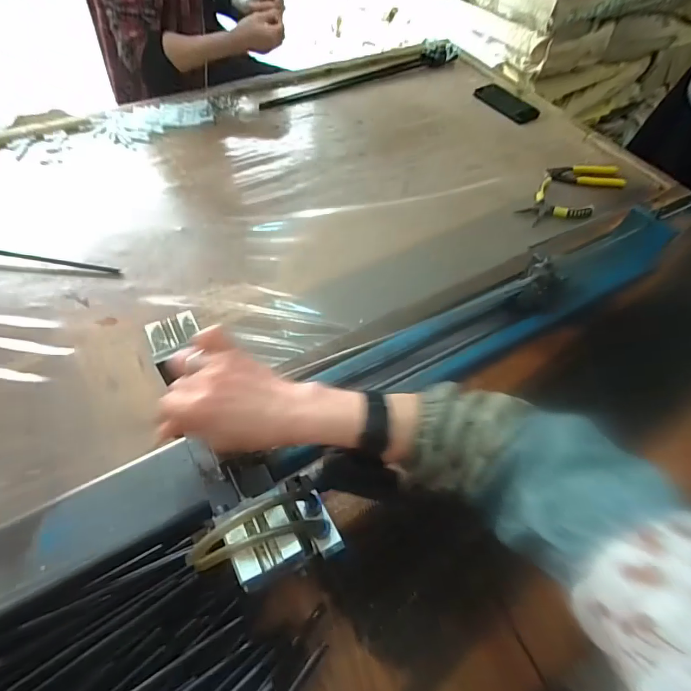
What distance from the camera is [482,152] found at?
957 mm

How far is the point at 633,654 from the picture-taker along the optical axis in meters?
0.221

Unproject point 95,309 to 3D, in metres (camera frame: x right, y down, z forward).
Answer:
(-0.378, -0.055, 0.648)

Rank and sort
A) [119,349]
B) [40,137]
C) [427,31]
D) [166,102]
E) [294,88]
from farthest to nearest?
[427,31] > [294,88] > [166,102] > [40,137] > [119,349]

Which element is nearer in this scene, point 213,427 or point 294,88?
point 213,427

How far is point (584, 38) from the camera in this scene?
1.641 metres

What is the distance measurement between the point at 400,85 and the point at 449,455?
108.2 cm

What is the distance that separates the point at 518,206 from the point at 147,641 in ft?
2.899

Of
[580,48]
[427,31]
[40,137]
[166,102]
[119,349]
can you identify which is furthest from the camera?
[427,31]

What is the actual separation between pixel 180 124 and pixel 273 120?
199 millimetres

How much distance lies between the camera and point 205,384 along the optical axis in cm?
34.4

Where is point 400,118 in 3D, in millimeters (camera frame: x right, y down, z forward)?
(131, -545, 1027)

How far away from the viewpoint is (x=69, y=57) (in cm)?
185.7

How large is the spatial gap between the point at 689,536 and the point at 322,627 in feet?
1.088

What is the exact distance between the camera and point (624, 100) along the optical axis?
1.948 metres

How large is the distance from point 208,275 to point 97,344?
0.652 feet

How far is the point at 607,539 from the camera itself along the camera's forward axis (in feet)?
0.829

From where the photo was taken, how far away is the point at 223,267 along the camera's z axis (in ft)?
2.405

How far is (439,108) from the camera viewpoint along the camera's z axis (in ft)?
3.463

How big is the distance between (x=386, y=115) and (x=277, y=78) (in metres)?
0.296

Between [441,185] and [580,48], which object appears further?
[580,48]

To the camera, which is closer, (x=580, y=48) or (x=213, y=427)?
(x=213, y=427)

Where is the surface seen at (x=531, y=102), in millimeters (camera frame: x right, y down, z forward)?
(463, -605, 1063)
